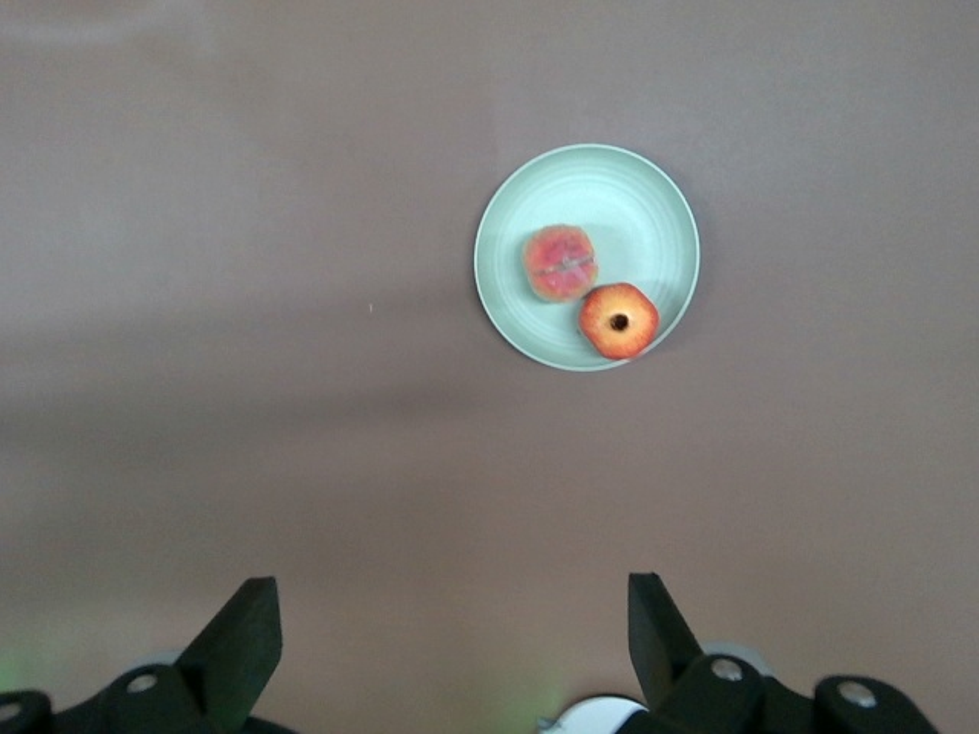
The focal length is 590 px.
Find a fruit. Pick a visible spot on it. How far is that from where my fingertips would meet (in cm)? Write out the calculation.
Where the fingertips would meet: at (454, 584), depth ~ 16.4 cm
Fruit: at (617, 317), depth ~ 56.3 cm
Forward = object depth - fingertip depth = 56.3 - 16.4 = 39.9 cm
Right of the fingertips ~ 12.8 cm
Down from the fingertips ~ -10.9 cm
Straight-line distance = sqrt(forward**2 + right**2 + down**2) = sqrt(39.9**2 + 12.8**2 + (-10.9)**2) = 43.3 cm
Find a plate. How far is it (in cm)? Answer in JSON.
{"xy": [603, 190], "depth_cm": 60.3}
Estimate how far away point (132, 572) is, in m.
0.763
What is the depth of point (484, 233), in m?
0.613
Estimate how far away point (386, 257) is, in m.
0.639
